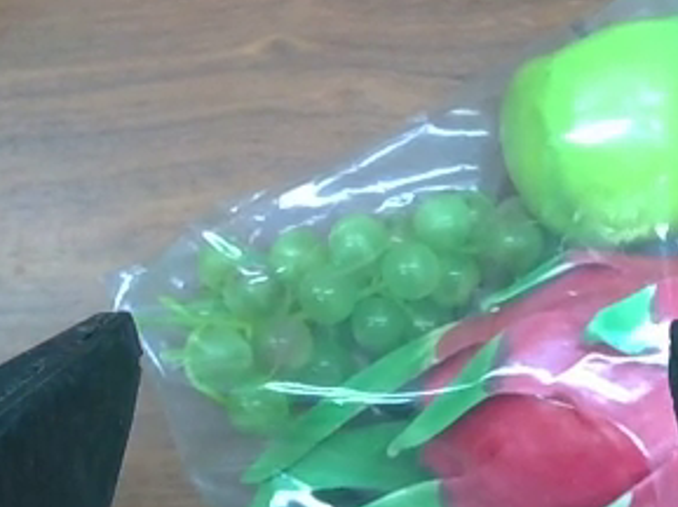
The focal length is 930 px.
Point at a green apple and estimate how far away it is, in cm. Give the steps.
Pixel: (625, 125)
Edge pixels: (588, 37), (667, 233)
Apparent size = √((667 - 588)² + (233 - 37)²) = 211 px
Real size ≈ 6.4 cm
Depth = focal length · real size / apparent size = 930 · 6.4 / 211 = 28.2 cm
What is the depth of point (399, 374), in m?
0.28
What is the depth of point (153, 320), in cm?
30.7
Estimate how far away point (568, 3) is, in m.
0.36
